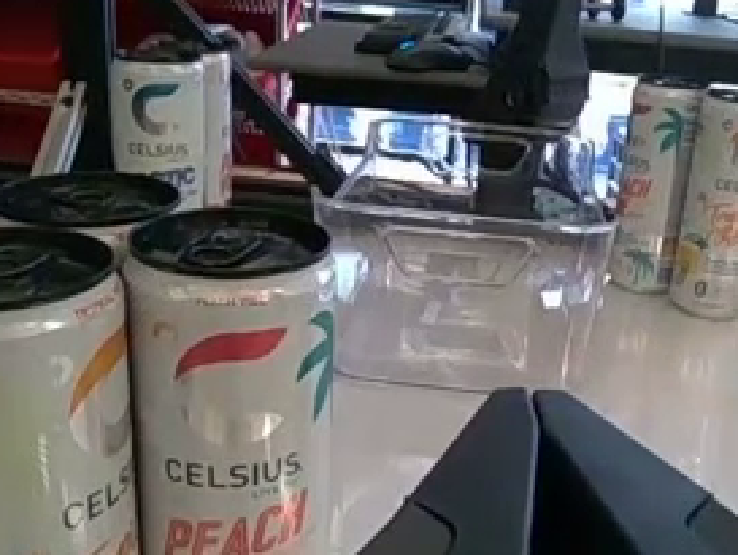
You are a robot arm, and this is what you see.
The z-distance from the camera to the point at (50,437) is 22.1 cm.
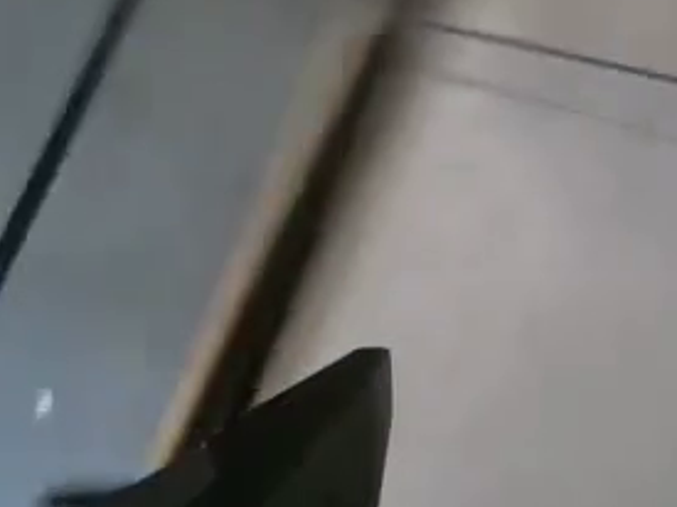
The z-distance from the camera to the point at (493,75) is 38.0 cm.
